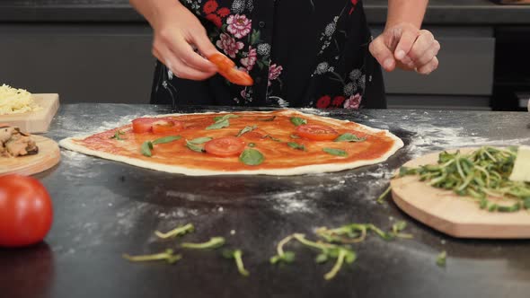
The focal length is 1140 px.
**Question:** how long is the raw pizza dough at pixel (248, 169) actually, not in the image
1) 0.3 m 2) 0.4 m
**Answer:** 2)

